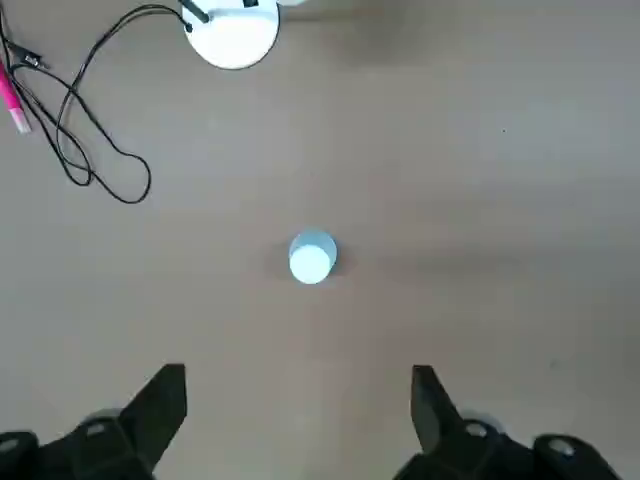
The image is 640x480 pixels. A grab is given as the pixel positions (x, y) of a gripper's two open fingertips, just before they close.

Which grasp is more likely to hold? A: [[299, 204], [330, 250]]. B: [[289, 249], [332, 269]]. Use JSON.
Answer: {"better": "B", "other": "finger_hits_object"}

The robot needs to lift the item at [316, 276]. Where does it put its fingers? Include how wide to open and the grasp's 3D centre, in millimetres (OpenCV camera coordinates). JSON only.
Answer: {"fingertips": [[286, 252], [338, 262]], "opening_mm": 79, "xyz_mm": [-14, 18, 575]}

